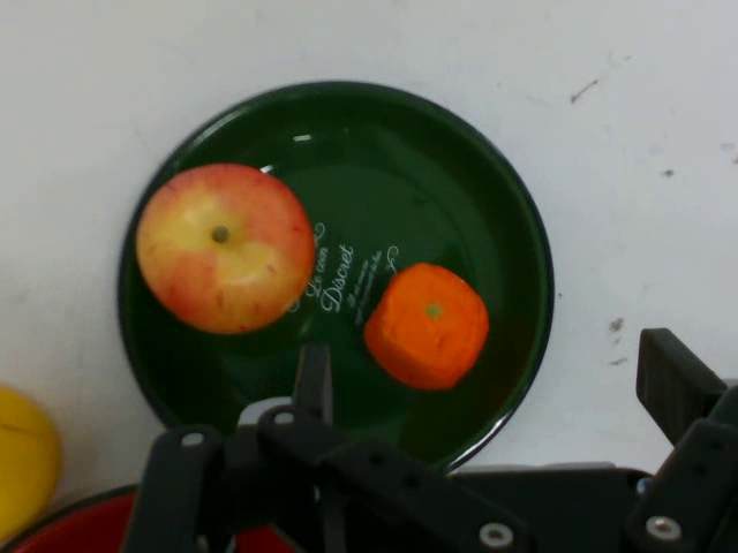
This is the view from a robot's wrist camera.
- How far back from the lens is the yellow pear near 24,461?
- The yellow pear near 24,461 lies at roughly 30.7 cm from the camera.
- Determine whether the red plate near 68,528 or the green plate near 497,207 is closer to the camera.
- In the depth comparison of the red plate near 68,528 and the green plate near 497,207, the closer one is the red plate.
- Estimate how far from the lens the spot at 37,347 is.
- The camera's distance to the spot at 37,347 comes out to 37.1 cm.
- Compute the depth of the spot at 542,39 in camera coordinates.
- The camera is separated from the spot at 542,39 by 43.5 cm.
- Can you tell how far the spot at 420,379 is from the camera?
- From the look of it, the spot at 420,379 is 34.4 cm from the camera.
